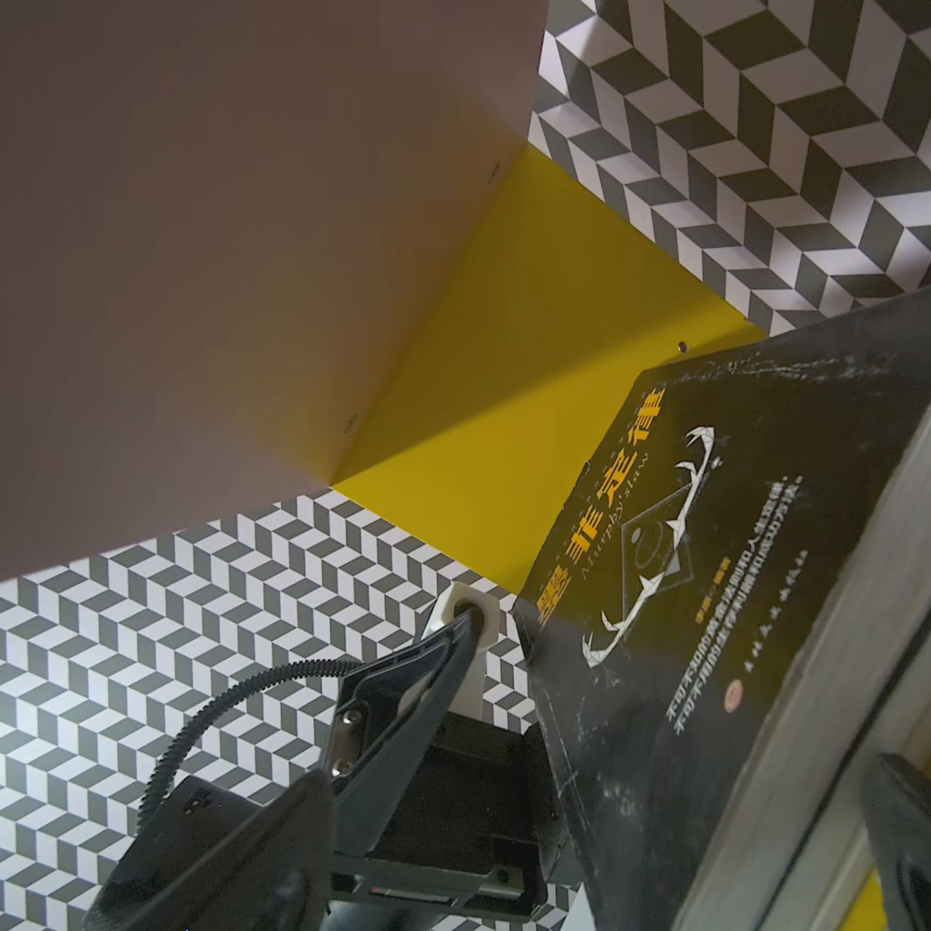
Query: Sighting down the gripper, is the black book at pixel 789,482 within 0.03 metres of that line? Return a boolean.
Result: False
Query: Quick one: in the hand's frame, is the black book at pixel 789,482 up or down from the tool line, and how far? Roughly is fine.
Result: 4 centimetres up.
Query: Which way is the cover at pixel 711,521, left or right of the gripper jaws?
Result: Right.
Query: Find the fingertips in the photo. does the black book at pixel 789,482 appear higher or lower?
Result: Higher.
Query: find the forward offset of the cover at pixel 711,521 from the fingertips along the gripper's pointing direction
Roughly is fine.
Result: 5 centimetres.
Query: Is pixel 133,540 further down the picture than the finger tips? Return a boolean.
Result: False.
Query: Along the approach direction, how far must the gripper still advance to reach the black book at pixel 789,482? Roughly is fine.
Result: 3 centimetres.
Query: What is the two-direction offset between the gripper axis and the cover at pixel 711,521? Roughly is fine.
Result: 4 centimetres right, 2 centimetres up.
